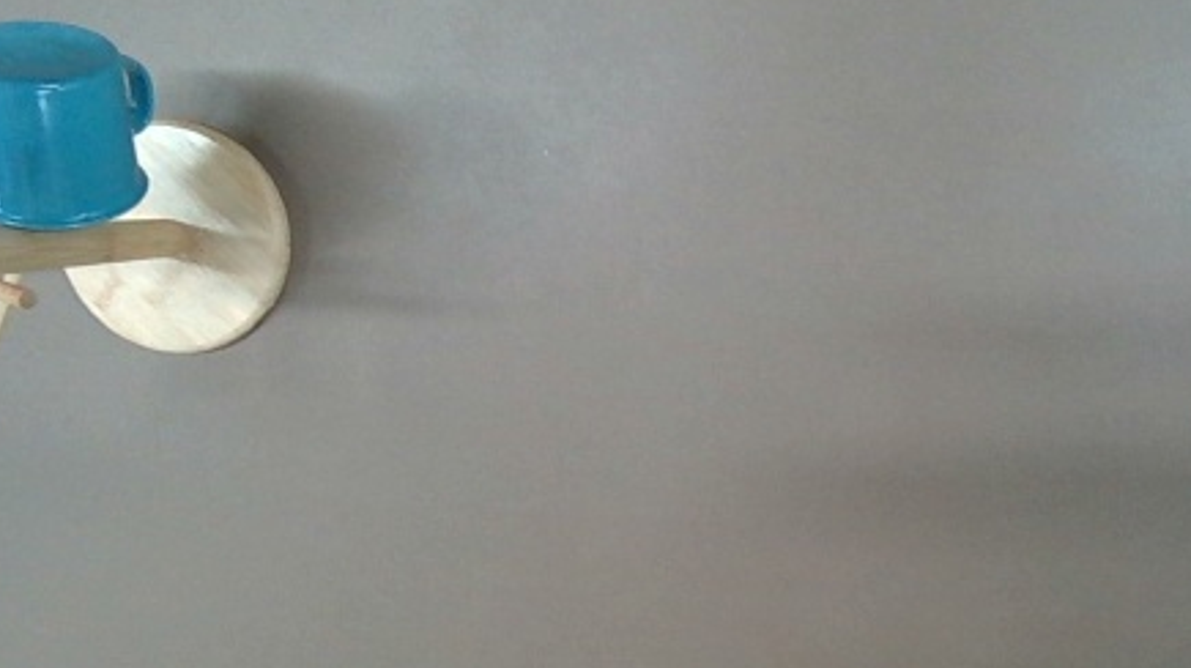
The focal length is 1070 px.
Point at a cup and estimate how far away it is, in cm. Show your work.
Pixel: (53, 102)
Edges: (54, 23), (54, 228)
Apparent span = 228 − 23 = 205 px
Actual span ≈ 9.1 cm
Distance from the camera = focal length × actual span / apparent span = 1070 × 9.1 / 205 = 47.5 cm
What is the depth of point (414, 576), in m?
0.631
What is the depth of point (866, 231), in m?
0.593
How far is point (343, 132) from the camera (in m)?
0.590
